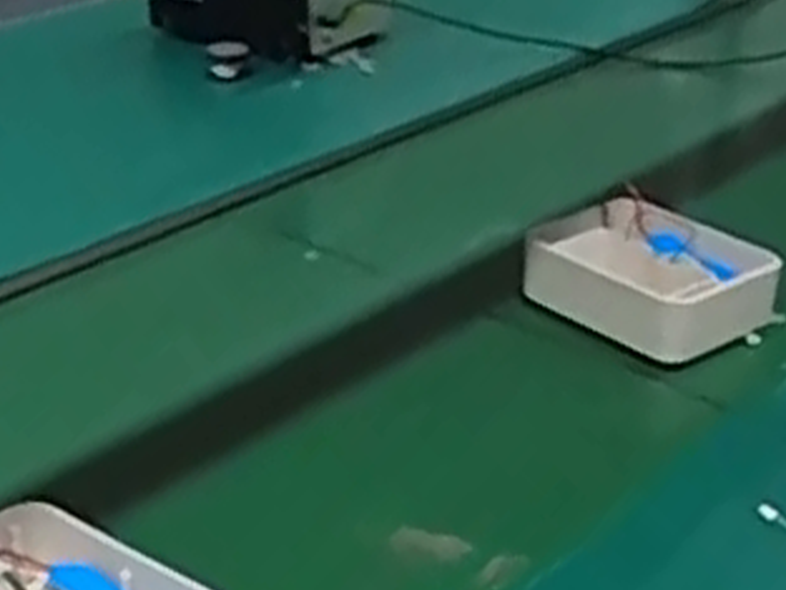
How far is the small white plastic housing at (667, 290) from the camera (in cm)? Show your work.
Opposite edges: (531, 230), (768, 324)
Real span ≈ 15.1 cm
Span in the image = √((768 - 531)² + (324 - 230)²) = 255 px
Focal length ≈ 1460 px
Depth = focal length × real span / span in the image = 1460 × 15.1 / 255 = 86.5 cm
